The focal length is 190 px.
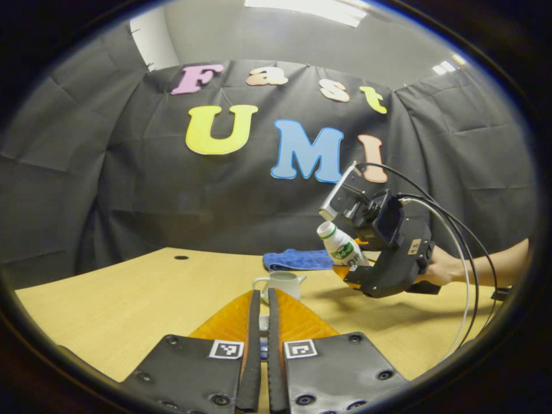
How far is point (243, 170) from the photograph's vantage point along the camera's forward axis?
0.809m

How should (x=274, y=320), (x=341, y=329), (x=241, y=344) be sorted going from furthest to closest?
(x=341, y=329)
(x=274, y=320)
(x=241, y=344)

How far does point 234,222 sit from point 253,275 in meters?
0.323

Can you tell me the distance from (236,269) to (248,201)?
0.352 metres

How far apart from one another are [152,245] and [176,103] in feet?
2.942

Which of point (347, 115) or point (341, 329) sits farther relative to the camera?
point (347, 115)

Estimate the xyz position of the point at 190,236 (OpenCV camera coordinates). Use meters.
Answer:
(-0.400, 0.159, 0.780)

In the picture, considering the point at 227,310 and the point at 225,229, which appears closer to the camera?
the point at 227,310

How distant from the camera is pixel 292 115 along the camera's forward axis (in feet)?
2.787

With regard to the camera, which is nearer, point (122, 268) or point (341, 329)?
point (341, 329)

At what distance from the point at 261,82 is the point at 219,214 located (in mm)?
893

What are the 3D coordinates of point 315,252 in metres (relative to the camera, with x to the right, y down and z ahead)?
(0.187, 0.238, 0.804)

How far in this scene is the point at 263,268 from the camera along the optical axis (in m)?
0.650

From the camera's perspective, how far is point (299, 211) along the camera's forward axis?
0.855 m

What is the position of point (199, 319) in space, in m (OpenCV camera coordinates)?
(-0.143, 0.250, 0.266)

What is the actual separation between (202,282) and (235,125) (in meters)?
0.785

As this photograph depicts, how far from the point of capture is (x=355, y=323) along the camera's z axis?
0.270m

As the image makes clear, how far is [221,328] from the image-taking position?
0.076m

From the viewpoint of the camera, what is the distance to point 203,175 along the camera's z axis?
2.557 ft

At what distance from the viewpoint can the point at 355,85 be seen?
36.52 inches

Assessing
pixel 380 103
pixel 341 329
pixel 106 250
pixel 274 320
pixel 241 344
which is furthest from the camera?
pixel 380 103

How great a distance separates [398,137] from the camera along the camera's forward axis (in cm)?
96.6

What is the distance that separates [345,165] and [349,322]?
82.9cm
